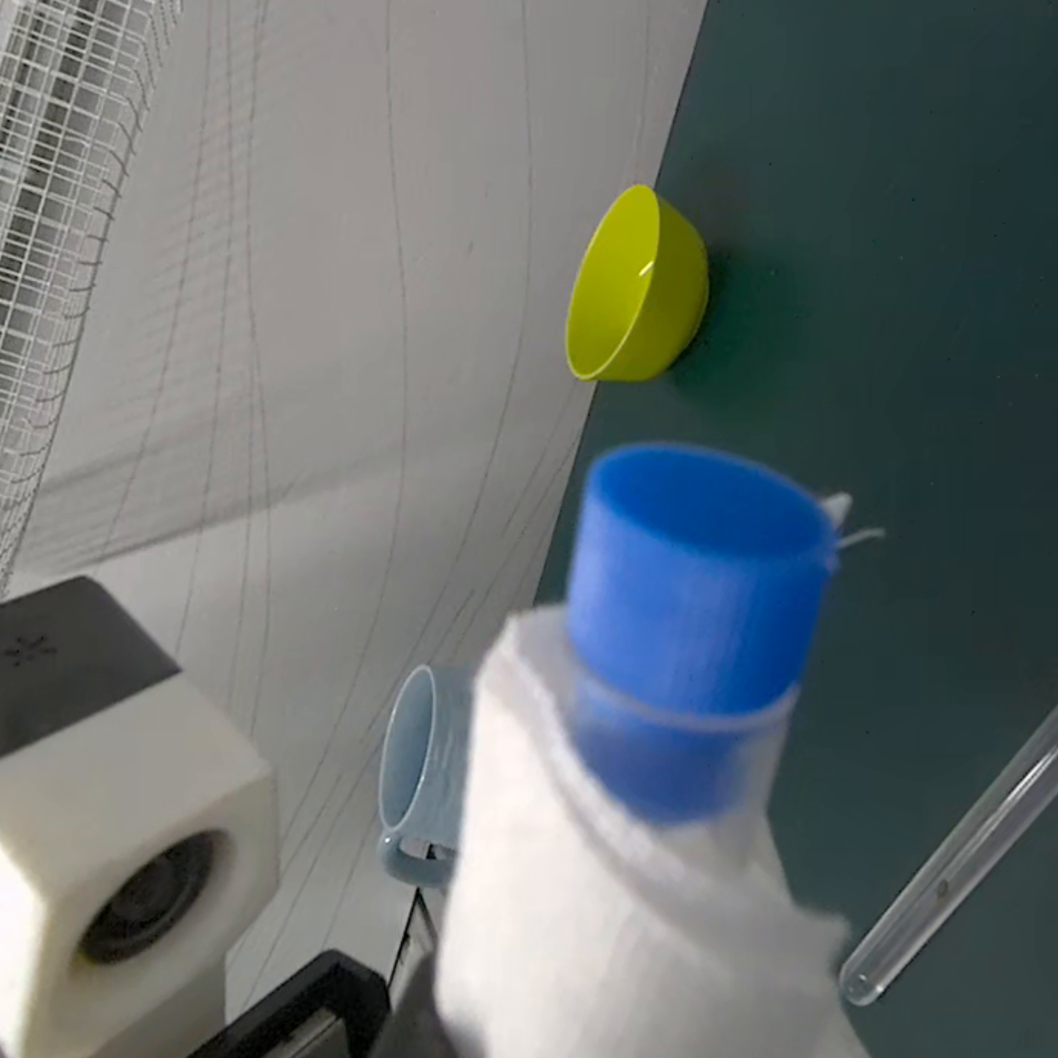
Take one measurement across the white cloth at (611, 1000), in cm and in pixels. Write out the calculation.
True size ≈ 2.8 cm
Opposite edges: (437, 975), (823, 1032)
Apparent size = √((823 - 437)² + (1032 - 975)²) = 390 px
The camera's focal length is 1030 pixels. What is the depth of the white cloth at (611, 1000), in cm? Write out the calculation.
Depth = focal length × true size / apparent size = 1030 × 2.8 / 390 = 7.4 cm
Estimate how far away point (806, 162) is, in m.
0.541
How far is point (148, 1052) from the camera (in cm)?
14.8
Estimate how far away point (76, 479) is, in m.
0.645
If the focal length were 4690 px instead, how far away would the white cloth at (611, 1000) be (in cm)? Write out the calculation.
Depth = focal length × true size / apparent size = 4690 × 2.8 / 390 = 33.7 cm
